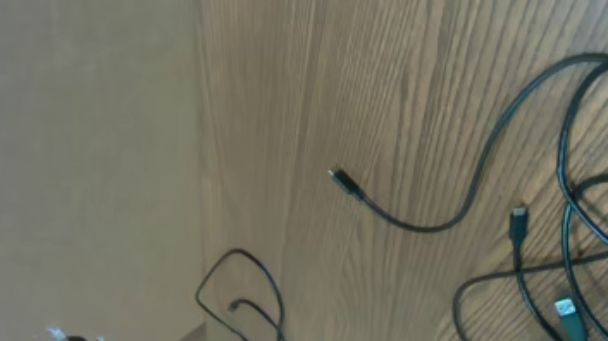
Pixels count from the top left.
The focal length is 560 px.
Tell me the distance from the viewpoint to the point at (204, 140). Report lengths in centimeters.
Around 71.3 cm

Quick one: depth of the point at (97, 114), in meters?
Around 0.599 m

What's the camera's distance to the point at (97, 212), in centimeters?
Around 69.5 cm

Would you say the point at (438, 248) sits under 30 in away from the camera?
Yes

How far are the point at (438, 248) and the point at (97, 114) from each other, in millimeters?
Around 368 mm

